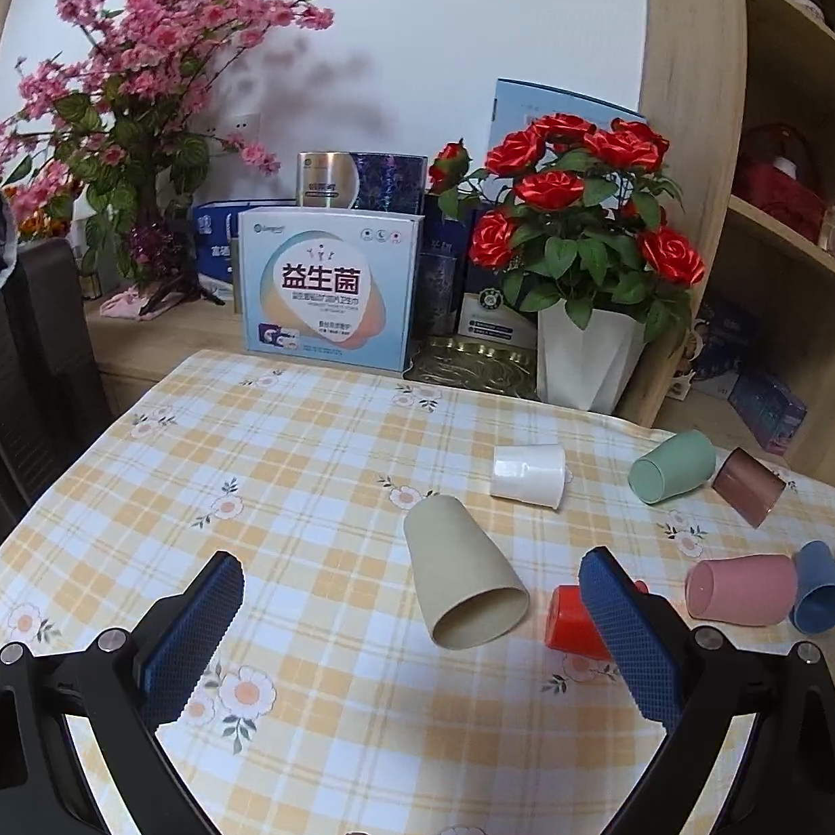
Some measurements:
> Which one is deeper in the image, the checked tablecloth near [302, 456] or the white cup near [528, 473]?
checked tablecloth
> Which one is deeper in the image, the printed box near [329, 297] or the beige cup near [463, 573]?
printed box
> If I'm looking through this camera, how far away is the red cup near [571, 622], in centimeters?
24.8
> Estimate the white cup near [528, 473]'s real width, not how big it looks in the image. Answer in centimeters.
7.0
